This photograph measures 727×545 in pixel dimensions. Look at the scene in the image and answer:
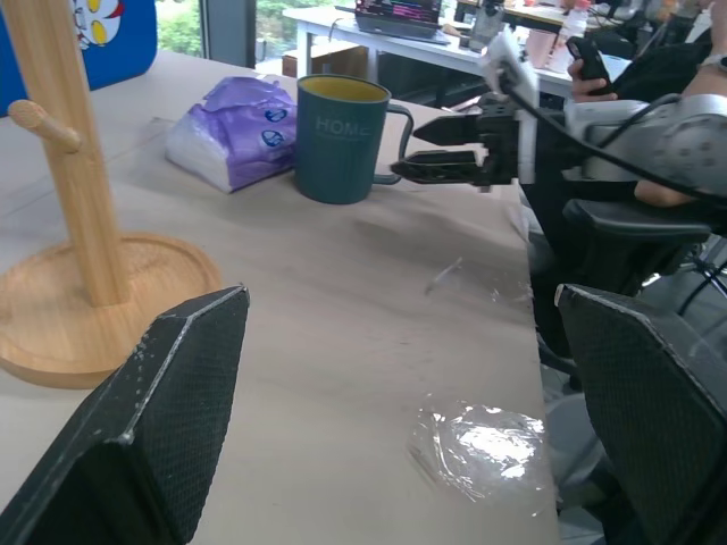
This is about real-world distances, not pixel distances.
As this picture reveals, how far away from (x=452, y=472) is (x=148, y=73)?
0.618 metres

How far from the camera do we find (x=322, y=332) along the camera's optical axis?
265mm

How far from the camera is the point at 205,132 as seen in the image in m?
0.361

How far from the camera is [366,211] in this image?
15.35 inches

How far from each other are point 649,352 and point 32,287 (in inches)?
11.30

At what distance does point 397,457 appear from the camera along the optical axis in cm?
20.6

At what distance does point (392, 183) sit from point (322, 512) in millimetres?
320

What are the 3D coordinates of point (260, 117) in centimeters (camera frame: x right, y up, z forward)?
(-9.1, 13.8, 39.4)

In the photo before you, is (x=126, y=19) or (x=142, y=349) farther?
(x=126, y=19)

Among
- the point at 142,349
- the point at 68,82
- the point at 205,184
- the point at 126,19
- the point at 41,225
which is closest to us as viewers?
the point at 142,349

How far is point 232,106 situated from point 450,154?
7.58 inches

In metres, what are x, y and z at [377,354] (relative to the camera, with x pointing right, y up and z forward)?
(0.008, -0.047, 0.257)

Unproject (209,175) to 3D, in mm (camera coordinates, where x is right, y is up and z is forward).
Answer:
(-130, 83, 379)

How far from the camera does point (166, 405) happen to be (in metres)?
0.062

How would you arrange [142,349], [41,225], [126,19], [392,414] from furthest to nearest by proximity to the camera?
[126,19], [41,225], [392,414], [142,349]

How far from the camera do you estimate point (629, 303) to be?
77mm

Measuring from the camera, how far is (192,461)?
69 millimetres

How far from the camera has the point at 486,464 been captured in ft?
0.699

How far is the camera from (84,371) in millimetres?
207

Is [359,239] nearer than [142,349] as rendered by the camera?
No

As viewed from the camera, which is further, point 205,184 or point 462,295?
point 205,184

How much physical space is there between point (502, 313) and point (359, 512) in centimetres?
17.2

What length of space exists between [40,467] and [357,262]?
27.7cm
